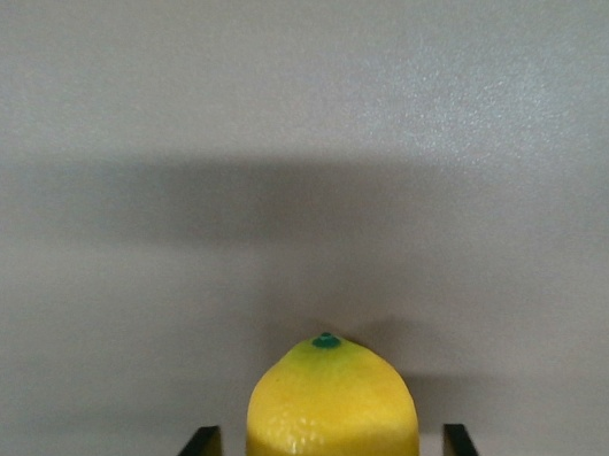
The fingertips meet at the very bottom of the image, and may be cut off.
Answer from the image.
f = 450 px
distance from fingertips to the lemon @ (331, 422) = 0.051 meters
